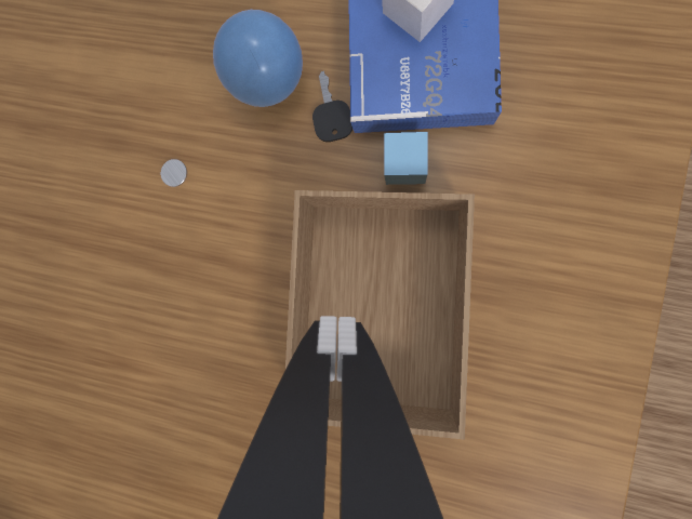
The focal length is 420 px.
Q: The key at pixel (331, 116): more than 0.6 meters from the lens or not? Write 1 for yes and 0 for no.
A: 0
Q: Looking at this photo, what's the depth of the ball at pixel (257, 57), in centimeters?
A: 24.5 centimeters.
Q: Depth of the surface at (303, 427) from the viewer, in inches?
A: 4.1 inches.
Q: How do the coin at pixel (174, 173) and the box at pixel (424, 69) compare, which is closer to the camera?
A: The box.
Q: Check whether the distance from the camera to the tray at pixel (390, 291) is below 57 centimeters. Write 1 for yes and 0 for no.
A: 1
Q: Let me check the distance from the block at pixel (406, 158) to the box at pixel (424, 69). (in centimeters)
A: 5.8 centimeters.
